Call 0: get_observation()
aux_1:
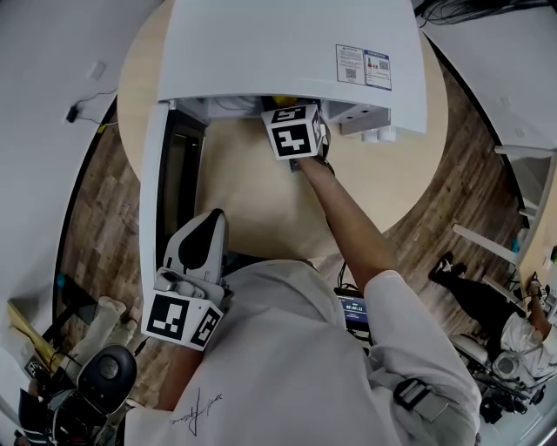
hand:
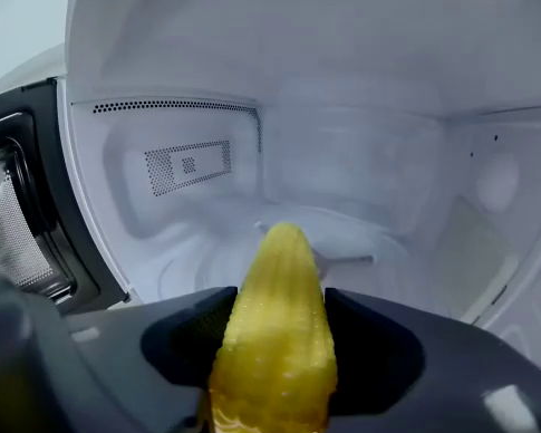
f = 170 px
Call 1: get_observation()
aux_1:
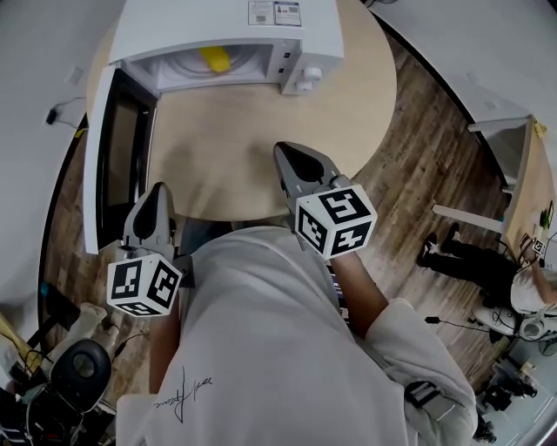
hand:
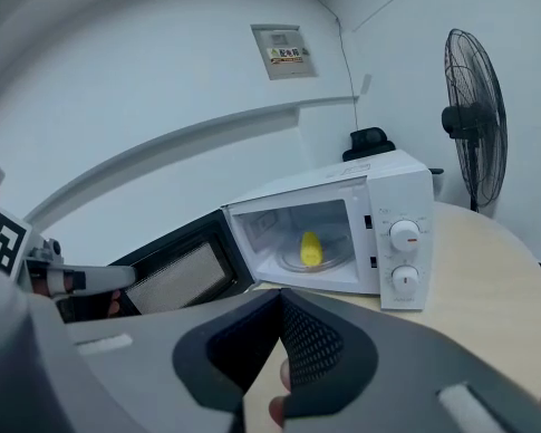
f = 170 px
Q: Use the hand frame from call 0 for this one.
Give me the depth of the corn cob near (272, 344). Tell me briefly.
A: 6.1 centimeters, roughly.
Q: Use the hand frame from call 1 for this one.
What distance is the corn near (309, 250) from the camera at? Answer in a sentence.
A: The depth is 37.4 centimeters.
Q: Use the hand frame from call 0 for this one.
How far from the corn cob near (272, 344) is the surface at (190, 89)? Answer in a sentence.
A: I get 23.2 centimeters.
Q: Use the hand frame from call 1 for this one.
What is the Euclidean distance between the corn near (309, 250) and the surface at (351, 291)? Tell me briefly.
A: Roughly 12.9 centimeters.
